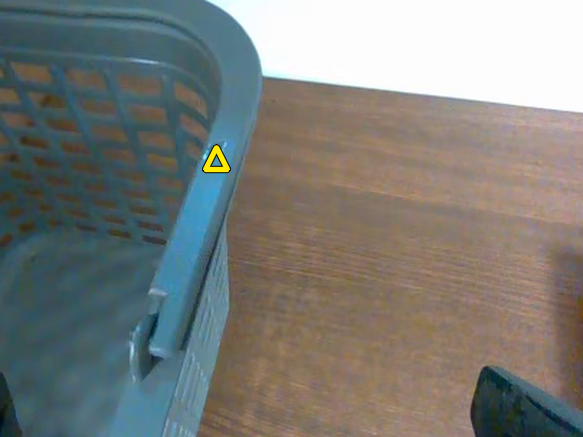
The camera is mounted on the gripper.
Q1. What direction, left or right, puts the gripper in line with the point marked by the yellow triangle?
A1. Left.

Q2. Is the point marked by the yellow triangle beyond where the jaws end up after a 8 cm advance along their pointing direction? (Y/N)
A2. Y.

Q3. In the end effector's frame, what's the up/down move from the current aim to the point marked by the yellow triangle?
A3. 1.7 cm up.

